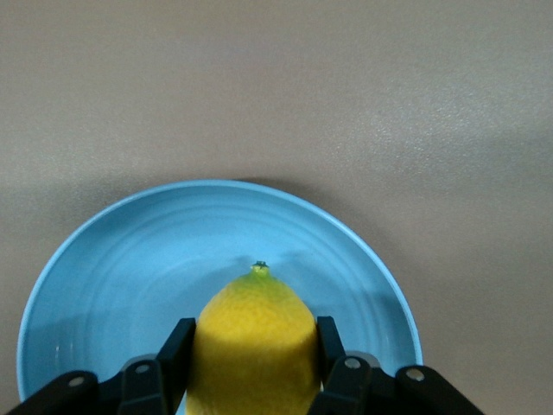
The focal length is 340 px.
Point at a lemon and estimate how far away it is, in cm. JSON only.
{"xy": [254, 347], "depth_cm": 12.1}
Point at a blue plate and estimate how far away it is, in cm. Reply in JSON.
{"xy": [143, 267], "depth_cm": 17.2}
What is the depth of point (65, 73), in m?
0.173
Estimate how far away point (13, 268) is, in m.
0.187
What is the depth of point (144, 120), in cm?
17.5
